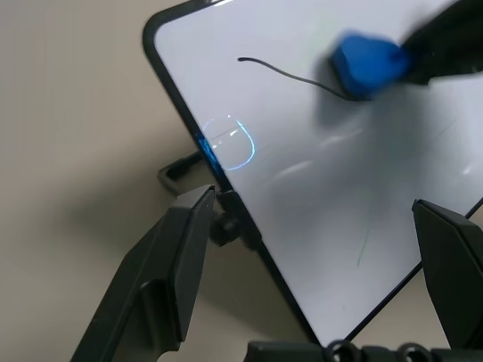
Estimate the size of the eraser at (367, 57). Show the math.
Actual size ≈ 3.5 cm
Edge pixels: (352, 32), (384, 86)
Size in the image = √((384 - 352)² + (86 - 32)²) = 63 px
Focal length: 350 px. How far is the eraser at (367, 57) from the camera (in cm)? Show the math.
Depth = focal length × actual size / size in the image = 350 × 3.5 / 63 = 19.4 cm
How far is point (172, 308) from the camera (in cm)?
8.2
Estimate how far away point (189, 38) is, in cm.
15.4
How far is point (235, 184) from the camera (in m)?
0.172
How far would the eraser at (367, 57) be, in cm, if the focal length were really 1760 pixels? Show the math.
Depth = focal length × actual size / size in the image = 1760 × 3.5 / 63 = 97.8 cm
